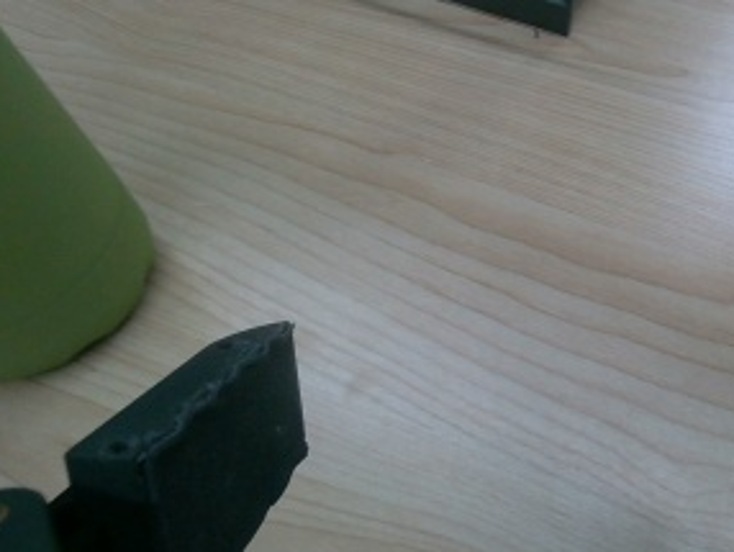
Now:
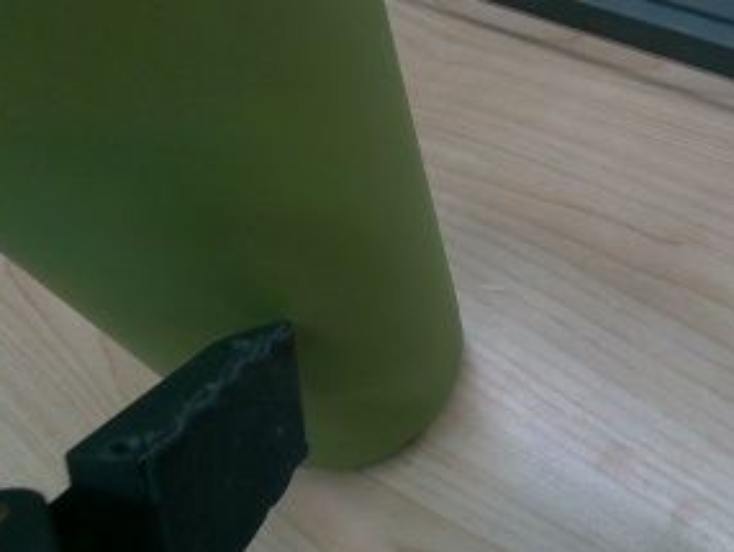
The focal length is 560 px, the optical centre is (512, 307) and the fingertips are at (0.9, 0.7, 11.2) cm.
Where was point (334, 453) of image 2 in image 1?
[2, 365]
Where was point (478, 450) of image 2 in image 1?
[167, 350]
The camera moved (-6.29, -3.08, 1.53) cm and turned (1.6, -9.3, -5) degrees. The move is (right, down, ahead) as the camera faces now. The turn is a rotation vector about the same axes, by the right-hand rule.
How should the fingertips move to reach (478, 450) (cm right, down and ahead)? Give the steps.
In image 1: (167, 350)
Lens distortion: small
Corrected for the turn = (167, 350) rotated by (-1.6, 9.3, 5) degrees = (279, 338)
Disparity in x = 279 − 478 = -199 px
Pixels from centre = 279 − 512 = -233 px
Depth = (focal length × move right − pixels from centre × move ahead) ÷ disparity = (560 × (-6.29) − (-233) × 1.53) ÷ (-199) = (-3522.4 − (-356.49)) ÷ (-199) = -3165.91 ÷ (-199) = 15.9 cm
Right of the camera = (x − centre x) × depth ÷ focal length = (478 − 512) × 15.9 ÷ 560 = -1.0 cm
Down from the camera = (y − centre y) × depth ÷ focal length = (450 − 307) × 15.9 ÷ 560 = 4.1 cm
From the fingertips = (right, down, depth) − fingertips = (-1.0, 4.1, 15.9) − (0.9, 0.7, 11.2) = (-1.9, 3.4, 4.7) cm
Is that point where the fingertips would close? no
